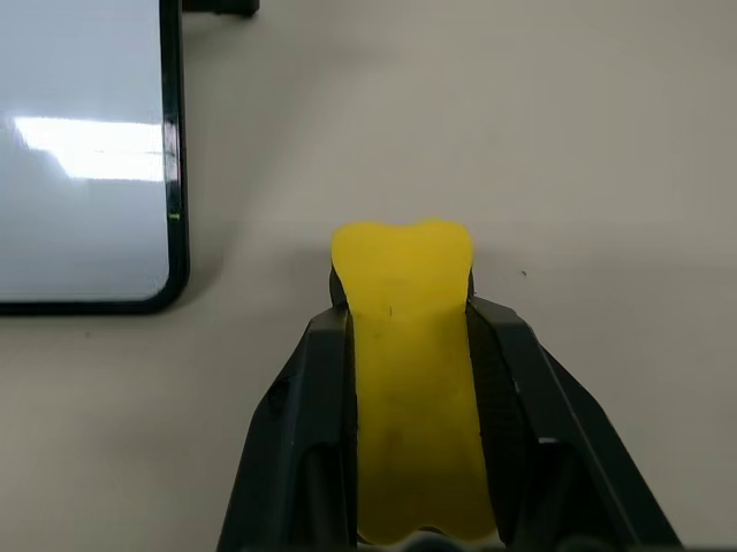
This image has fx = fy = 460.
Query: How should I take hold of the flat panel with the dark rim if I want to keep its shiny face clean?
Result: Hold it by its dark rim and keep fingers off the glossy surface.
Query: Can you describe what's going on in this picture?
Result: A black gripper holds a yellow piece with a wavy end above a plain, pale surface. At the upper left is part of a pale, glossy panel with a dark rim, and a bright light is reflected in it.
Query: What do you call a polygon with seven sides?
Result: A heptagon
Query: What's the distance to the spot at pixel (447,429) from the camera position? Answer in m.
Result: Along the camera's viewing axis, the spot at pixel (447,429) is 0.081m out.
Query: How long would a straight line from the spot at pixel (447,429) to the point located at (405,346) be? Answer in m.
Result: The Euclidean distance from the spot at pixel (447,429) to the point located at (405,346) measures 0.017m.
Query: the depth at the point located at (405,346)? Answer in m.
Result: From the lens, the point located at (405,346) is about 0.089m away.
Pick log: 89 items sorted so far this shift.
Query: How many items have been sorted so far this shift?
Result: So far, 89 items have been sorted this shift.
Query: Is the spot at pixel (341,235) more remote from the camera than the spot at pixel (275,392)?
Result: yes
